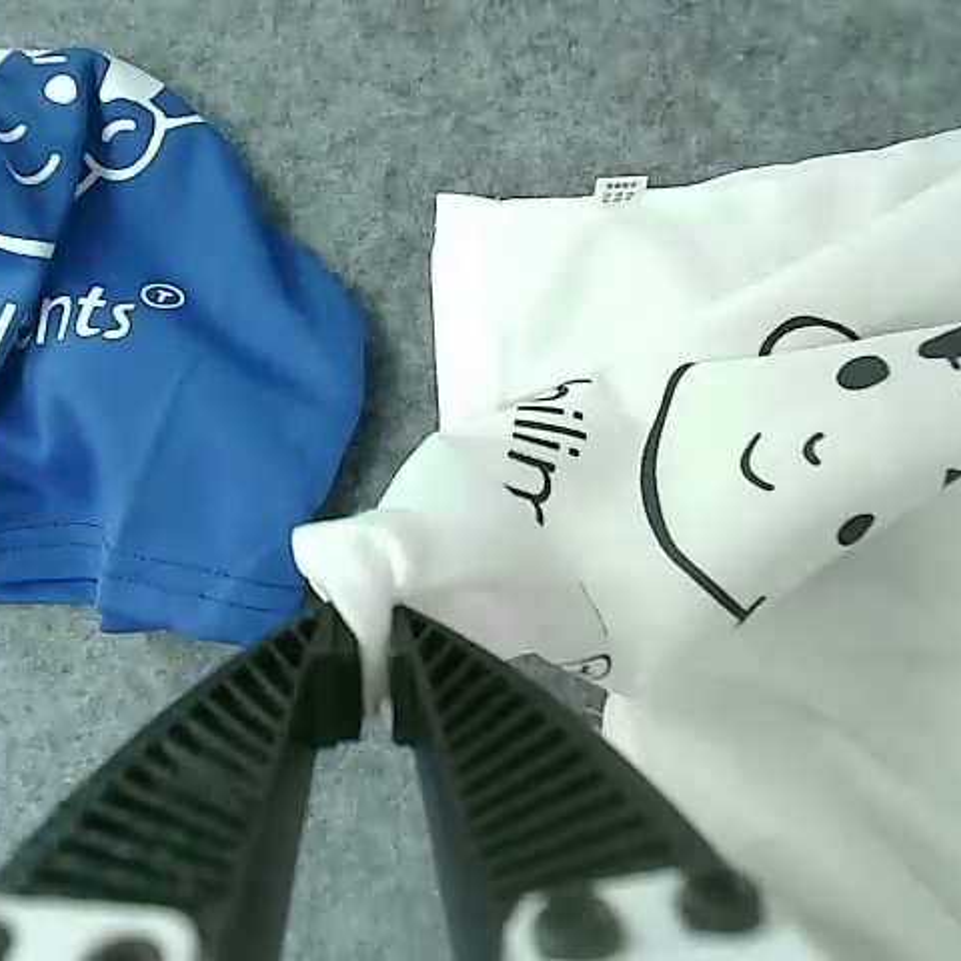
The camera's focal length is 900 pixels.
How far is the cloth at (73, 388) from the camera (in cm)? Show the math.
Physical size: about 16.3 cm
Opposite edges: (73, 51), (73, 601)
Size in the image = 601 - 51 = 550 px
Distance = focal length * physical size / size in the image = 900 * 16.3 / 550 = 26.7 cm
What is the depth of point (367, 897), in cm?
24.8
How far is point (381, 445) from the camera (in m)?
0.268
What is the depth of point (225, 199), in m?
0.267
